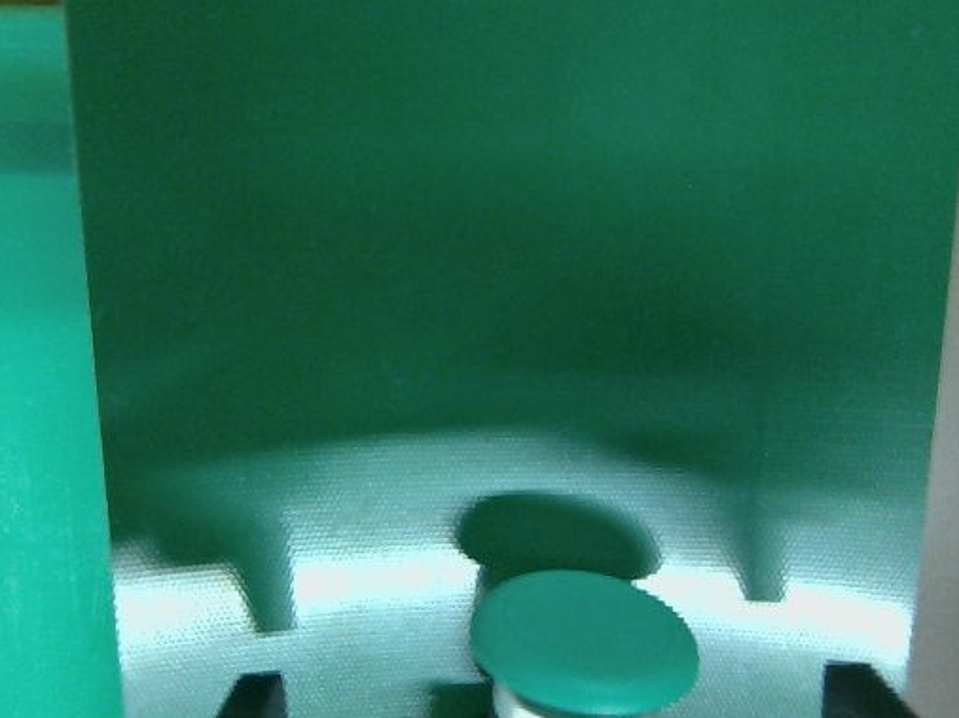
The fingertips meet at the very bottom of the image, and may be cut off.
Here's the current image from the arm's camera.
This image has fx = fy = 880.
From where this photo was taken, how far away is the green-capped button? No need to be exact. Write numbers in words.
Fifteen centimetres.
